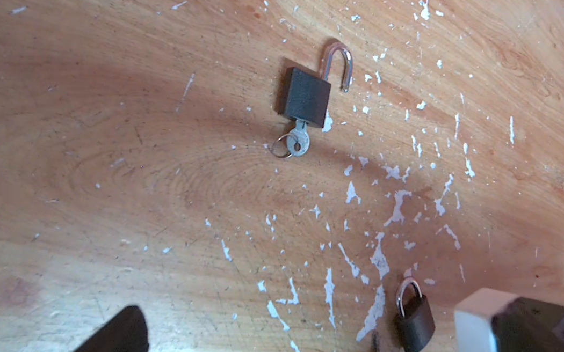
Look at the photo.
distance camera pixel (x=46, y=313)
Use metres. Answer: Around 0.177 metres.
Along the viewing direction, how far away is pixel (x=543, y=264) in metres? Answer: About 0.416 metres.
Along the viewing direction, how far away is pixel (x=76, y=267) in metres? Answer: It's 0.180 metres away.
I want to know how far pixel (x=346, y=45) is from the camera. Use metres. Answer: About 0.247 metres.
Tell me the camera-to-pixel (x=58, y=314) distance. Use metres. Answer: I'd estimate 0.179 metres.
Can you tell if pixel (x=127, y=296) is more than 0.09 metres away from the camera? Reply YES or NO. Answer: YES
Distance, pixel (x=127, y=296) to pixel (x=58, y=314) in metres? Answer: Straight line: 0.027 metres.
